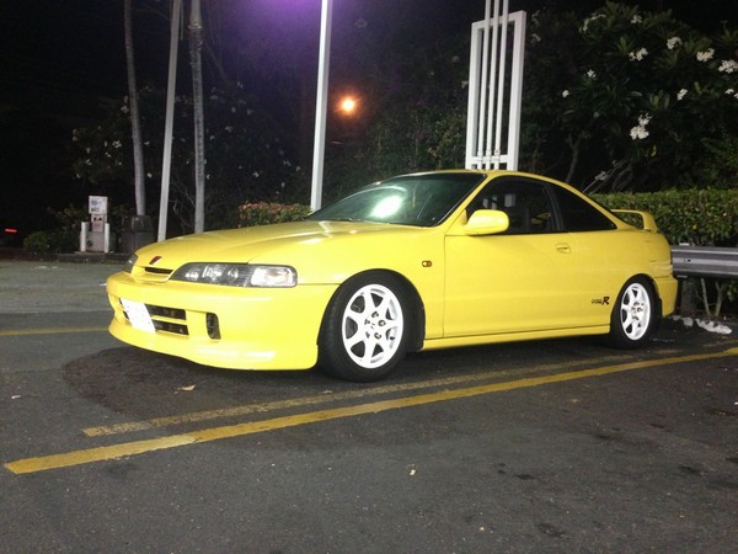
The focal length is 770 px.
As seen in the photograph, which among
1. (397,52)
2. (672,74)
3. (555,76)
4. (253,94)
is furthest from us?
(253,94)

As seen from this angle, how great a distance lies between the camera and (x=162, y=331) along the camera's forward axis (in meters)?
4.70

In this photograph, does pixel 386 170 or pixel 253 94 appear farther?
pixel 253 94

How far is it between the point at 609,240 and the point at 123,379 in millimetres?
3830

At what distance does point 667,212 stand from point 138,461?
6766 mm

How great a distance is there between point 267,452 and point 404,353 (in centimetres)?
165

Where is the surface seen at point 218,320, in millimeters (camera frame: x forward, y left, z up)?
(4410, 865, -251)

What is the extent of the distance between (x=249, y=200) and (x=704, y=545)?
58.0 ft

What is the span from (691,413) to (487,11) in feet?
23.9

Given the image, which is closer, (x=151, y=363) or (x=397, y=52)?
(x=151, y=363)

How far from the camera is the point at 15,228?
27.3 m

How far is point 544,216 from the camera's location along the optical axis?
5.98 metres

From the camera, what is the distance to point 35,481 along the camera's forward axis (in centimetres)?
305

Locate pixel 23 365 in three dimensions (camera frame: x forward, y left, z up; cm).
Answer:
(503, 226, -58)

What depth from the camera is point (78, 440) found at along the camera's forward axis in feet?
11.7

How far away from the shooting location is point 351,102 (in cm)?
1680

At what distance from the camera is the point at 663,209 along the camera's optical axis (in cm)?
838

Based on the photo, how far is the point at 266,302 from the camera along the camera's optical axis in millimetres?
4391

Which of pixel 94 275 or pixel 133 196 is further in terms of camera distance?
pixel 133 196

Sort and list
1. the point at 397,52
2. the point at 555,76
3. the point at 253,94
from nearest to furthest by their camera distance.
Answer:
1. the point at 555,76
2. the point at 397,52
3. the point at 253,94

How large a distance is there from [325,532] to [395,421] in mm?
1362

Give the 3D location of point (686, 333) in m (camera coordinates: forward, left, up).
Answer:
(7.45, -3.08, -0.54)

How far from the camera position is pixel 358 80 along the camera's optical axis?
1700 cm
